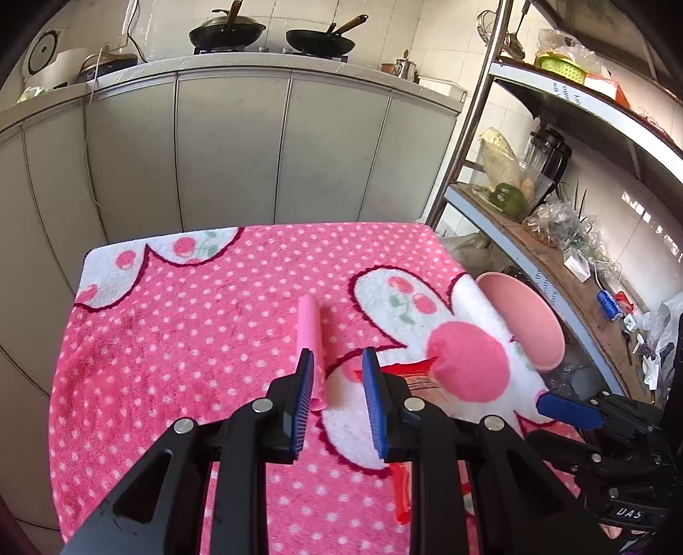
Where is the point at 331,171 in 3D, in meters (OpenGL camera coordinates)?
(-0.030, 0.481, -0.992)

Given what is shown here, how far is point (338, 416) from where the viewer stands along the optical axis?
0.622ft

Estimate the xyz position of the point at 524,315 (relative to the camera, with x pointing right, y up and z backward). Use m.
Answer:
(0.396, -0.054, -0.459)

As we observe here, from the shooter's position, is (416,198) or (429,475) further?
(416,198)

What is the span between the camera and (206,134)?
2.306ft

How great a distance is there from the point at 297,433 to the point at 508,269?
880 millimetres

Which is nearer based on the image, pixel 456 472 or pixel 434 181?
pixel 456 472

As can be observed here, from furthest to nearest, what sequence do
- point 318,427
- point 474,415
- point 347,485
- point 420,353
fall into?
point 420,353 → point 474,415 → point 318,427 → point 347,485

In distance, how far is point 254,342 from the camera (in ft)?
0.723

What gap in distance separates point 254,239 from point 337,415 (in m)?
0.222

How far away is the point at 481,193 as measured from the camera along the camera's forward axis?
567 mm

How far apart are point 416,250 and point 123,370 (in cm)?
38.9

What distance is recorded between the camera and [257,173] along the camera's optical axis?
889 mm

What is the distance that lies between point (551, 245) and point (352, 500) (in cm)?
66.0

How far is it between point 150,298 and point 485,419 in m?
0.286

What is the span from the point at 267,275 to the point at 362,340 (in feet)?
0.409

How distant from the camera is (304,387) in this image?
9.4 centimetres

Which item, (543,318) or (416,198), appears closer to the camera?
(543,318)

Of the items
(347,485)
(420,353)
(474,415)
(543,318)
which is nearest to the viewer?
(347,485)

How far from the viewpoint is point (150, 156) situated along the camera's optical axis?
65.9 centimetres

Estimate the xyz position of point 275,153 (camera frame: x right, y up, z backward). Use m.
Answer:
(-0.236, 0.503, -0.856)

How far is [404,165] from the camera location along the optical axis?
1068 millimetres

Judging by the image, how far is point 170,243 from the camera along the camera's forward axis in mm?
269
